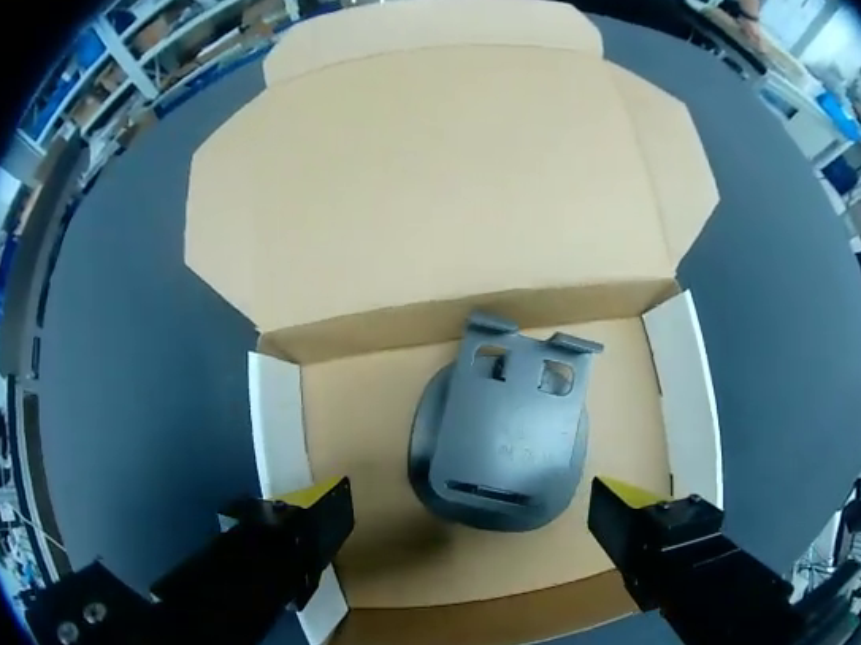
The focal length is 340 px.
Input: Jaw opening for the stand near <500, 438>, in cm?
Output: 8.5 centimeters
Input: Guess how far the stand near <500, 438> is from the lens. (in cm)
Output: 14.2 centimeters or so.
